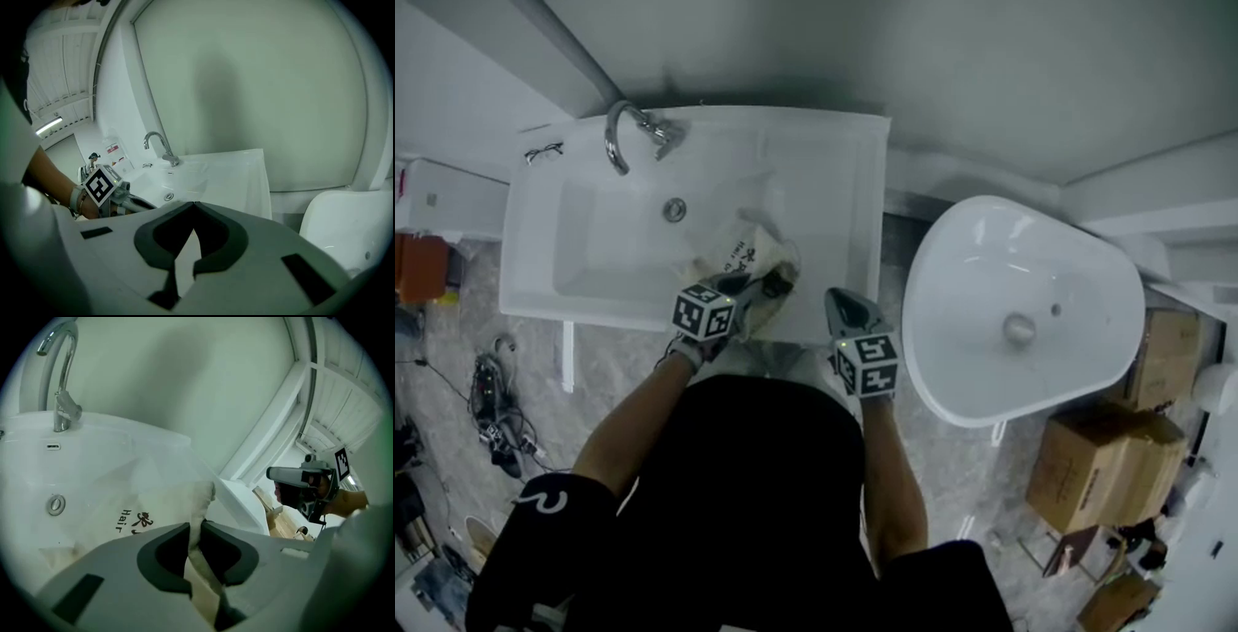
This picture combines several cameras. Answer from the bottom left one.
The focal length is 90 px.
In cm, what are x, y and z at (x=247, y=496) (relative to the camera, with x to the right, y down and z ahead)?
(67.5, 28.5, 113.3)

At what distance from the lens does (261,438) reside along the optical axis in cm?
89.0

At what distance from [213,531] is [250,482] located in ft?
7.345

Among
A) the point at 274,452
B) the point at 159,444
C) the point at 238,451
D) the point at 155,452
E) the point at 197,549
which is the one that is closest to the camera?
the point at 197,549

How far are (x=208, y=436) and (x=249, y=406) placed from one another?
49.3 cm

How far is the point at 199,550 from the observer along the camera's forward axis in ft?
0.306

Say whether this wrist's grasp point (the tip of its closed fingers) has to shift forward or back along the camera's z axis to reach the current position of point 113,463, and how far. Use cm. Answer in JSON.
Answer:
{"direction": "forward", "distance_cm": 11.4}

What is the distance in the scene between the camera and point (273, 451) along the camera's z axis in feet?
5.055

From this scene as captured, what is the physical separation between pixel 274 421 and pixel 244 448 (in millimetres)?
475

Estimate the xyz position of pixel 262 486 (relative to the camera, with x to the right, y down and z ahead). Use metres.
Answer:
(2.146, 0.370, 2.609)

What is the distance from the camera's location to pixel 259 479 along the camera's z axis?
2.253m

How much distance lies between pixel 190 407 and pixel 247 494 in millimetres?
1255

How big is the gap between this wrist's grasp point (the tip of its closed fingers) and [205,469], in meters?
0.265

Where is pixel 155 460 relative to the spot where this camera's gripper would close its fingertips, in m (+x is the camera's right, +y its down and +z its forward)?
(-0.153, -0.104, 0.201)

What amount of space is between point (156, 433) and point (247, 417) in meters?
0.879

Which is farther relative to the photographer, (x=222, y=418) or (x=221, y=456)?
(x=221, y=456)

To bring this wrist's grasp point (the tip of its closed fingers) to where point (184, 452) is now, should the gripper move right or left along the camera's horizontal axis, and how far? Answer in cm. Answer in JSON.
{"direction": "left", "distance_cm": 6.7}

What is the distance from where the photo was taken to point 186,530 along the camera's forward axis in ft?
0.297

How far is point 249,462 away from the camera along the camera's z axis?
112.6 centimetres

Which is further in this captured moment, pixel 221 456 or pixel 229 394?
pixel 221 456

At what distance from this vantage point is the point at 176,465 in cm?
34.7

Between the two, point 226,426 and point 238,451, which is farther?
point 238,451

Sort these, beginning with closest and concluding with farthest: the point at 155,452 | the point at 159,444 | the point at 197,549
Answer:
1. the point at 197,549
2. the point at 155,452
3. the point at 159,444

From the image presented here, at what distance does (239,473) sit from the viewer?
119.5cm

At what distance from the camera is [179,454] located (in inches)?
15.62

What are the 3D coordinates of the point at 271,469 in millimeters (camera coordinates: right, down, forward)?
(140, -10, 145)
